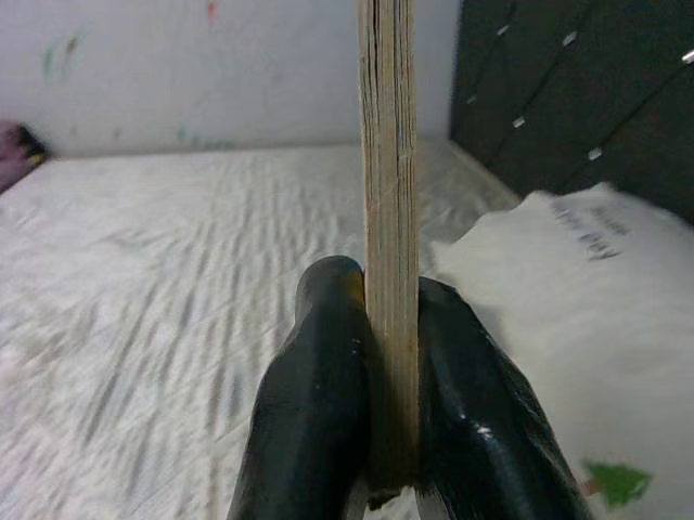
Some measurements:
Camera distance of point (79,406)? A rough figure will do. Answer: 0.55 metres
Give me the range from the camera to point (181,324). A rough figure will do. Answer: 0.68 metres
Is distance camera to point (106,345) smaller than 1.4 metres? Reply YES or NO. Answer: YES
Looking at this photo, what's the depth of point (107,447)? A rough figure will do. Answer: 0.50 metres
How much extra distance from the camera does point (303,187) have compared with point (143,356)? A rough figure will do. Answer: 0.50 metres
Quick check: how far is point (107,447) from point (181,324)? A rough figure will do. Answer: 0.21 metres
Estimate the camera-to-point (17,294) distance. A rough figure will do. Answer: 0.75 metres
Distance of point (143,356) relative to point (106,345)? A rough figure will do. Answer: 0.07 metres
